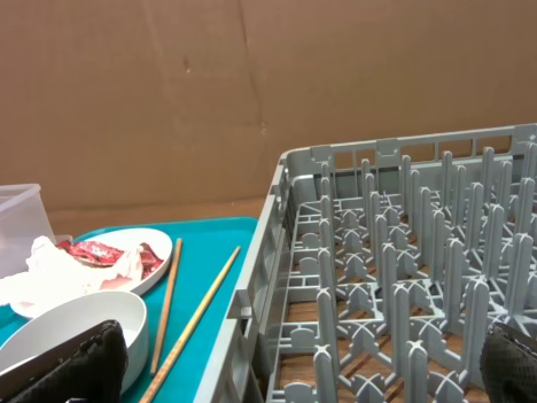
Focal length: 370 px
Tell me whether the jaws would still fall short of the white napkin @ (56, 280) once pushed 20 inches along their axis.
No
What lateral offset do the fingertips have to make up to be aligned with the white napkin? Report lengths in inches.
11.5 inches to the left
Tell me the along-axis distance from the gripper's tips to the white bowl @ (64, 322). Report lengths in inches.
7.9 inches
